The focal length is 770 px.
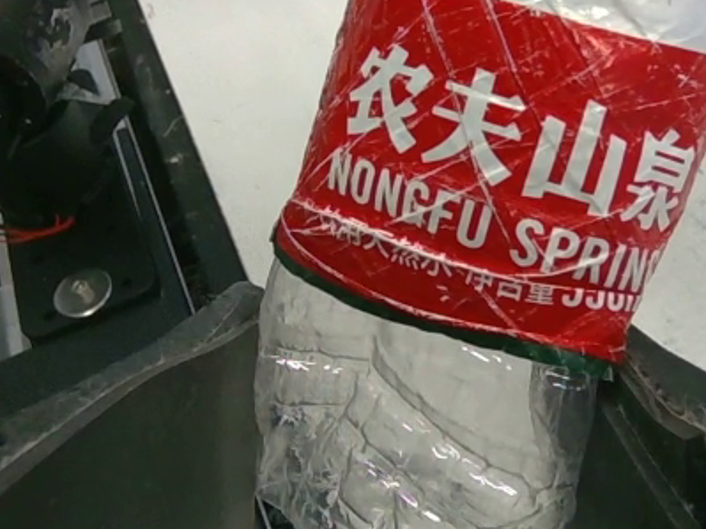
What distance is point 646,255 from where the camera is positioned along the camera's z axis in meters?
0.10

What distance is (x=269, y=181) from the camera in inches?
17.67

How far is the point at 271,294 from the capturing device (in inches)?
4.67

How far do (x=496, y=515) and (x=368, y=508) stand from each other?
18mm

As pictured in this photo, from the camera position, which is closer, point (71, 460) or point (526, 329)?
point (71, 460)

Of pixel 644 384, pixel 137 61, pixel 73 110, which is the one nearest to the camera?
pixel 644 384

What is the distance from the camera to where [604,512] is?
0.10 meters

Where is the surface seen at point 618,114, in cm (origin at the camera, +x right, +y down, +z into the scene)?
(3.2, -1.8, 8.9)

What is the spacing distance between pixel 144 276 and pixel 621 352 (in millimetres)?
345

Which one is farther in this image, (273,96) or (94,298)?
(273,96)

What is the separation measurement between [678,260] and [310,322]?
312 millimetres

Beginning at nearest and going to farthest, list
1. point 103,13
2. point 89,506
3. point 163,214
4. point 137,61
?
point 89,506 → point 163,214 → point 137,61 → point 103,13

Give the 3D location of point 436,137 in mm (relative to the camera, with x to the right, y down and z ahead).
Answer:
(10, -16, 95)

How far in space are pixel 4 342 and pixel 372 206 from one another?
14.23 inches

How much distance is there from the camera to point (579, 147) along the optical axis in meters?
0.09

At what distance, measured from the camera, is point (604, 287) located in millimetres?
98

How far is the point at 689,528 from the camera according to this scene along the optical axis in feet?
0.23

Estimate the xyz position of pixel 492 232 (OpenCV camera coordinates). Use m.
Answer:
(0.018, -0.004, 0.095)

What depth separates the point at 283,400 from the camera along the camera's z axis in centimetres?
11.7

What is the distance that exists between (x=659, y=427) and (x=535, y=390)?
2.4cm

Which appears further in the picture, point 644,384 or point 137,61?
point 137,61

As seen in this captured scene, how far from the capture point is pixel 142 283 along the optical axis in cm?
41.1
